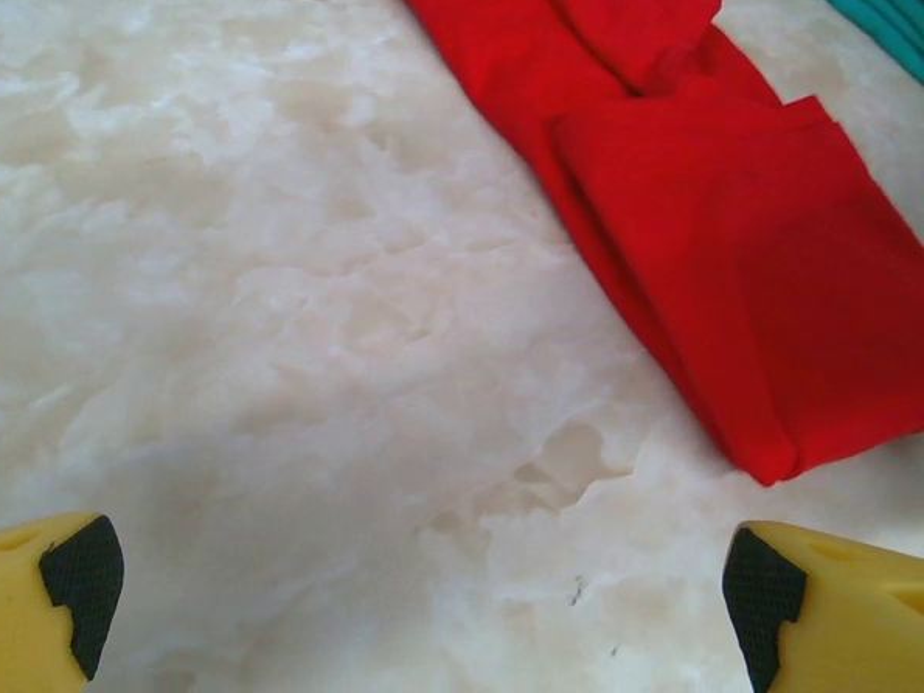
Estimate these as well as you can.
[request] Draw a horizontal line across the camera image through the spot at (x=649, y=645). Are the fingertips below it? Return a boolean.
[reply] False
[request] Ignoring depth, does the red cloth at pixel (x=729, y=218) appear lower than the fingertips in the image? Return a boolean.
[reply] False
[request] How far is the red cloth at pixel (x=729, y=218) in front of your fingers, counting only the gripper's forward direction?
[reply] 7.7 in
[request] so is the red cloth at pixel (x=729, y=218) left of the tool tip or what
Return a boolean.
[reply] False
